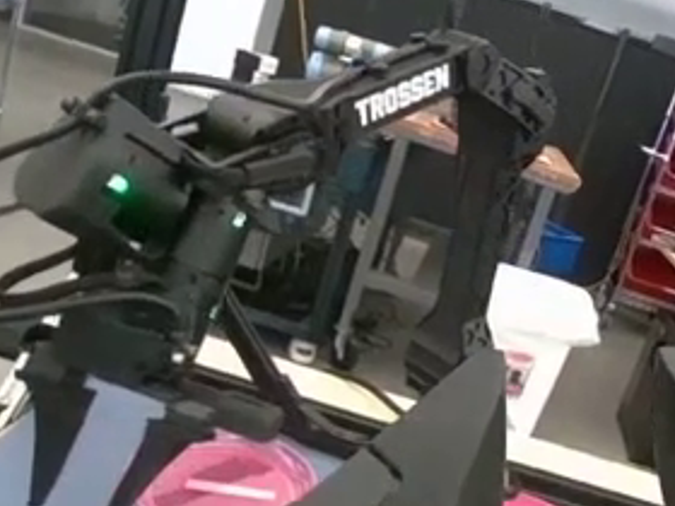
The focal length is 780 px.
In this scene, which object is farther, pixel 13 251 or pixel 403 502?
pixel 13 251

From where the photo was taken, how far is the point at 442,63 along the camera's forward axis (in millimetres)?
578

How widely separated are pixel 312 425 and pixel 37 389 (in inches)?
13.25

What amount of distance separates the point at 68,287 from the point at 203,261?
0.231ft

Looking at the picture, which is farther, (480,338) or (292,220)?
(292,220)

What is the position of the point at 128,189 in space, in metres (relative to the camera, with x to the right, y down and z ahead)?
(-0.106, -0.034, 0.440)

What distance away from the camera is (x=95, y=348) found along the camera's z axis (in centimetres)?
44.0

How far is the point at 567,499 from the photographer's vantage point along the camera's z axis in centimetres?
76.0

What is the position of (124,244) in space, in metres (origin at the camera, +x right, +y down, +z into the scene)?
(-0.112, -0.005, 0.453)

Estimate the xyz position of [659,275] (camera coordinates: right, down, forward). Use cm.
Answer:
(162.0, 11.8, 371.7)

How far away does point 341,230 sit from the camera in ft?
9.357

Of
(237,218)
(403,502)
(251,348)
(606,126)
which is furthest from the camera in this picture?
(606,126)

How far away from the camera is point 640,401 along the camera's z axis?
2825 millimetres

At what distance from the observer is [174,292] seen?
0.462 meters

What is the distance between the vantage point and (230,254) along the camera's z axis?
0.489 metres

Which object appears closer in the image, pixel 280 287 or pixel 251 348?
pixel 251 348

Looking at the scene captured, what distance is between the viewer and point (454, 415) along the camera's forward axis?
0.267 feet

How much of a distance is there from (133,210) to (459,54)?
10.90 inches

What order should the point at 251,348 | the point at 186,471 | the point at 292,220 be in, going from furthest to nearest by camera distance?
the point at 292,220 → the point at 251,348 → the point at 186,471

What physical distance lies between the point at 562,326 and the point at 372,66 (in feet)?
6.272

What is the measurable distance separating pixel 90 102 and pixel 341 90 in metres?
0.155

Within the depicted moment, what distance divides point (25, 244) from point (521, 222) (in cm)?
189.5

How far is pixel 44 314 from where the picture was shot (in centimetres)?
44.6
